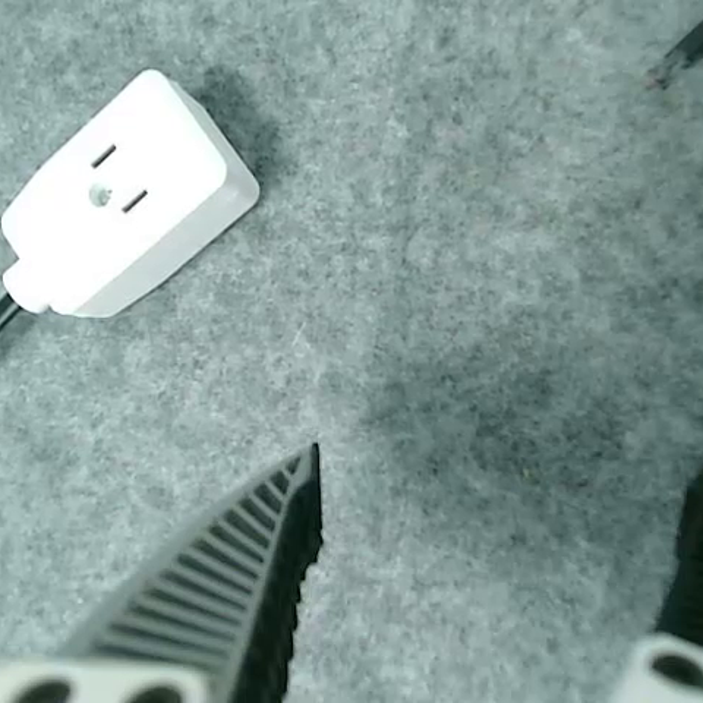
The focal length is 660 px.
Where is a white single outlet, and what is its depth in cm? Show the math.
Pixel: (132, 195)
Endpoints: (12, 295), (215, 124)
Span in the image = sqrt((215 - 12)^2 + (295 - 124)^2) = 265 px
Physical span: about 4.8 cm
Distance = focal length * physical span / span in the image = 660 * 4.8 / 265 = 12.0 cm
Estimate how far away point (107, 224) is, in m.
0.110
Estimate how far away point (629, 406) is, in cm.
11.5
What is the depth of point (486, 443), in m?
0.119
